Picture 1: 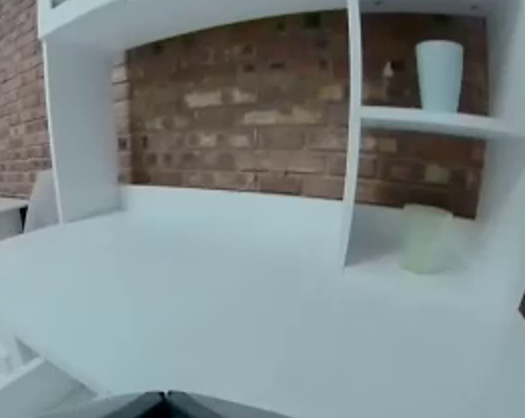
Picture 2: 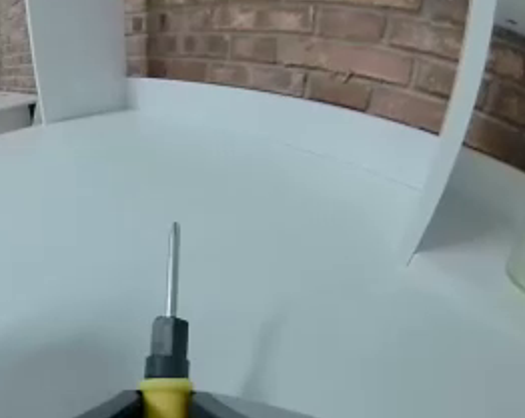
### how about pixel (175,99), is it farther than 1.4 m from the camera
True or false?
false

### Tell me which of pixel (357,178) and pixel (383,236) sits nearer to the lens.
pixel (383,236)

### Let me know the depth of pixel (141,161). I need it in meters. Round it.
0.40 m

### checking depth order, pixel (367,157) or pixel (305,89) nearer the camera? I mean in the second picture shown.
pixel (367,157)

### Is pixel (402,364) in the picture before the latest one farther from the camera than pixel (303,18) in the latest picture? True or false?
false

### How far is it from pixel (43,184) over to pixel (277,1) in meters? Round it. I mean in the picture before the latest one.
1.11 m

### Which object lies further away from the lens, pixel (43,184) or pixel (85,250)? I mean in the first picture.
pixel (43,184)

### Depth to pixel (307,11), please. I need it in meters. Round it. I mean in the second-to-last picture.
0.65 m

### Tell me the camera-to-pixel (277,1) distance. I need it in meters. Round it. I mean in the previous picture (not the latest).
0.60 m

